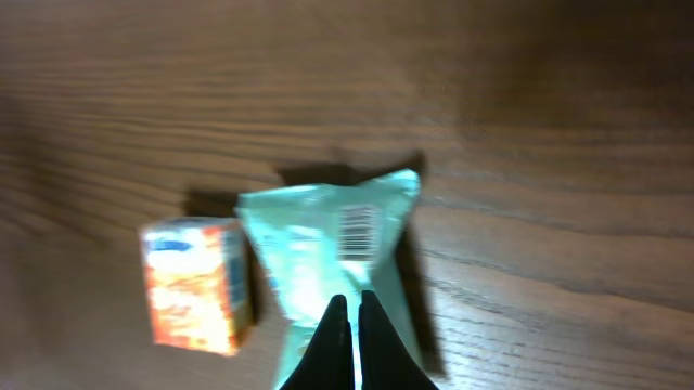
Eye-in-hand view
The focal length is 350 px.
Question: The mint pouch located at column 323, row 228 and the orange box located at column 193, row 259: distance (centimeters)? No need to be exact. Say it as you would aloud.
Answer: Eight centimetres

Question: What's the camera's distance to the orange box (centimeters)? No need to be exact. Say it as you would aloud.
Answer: Eighteen centimetres

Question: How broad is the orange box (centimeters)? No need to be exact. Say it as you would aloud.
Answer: Six centimetres

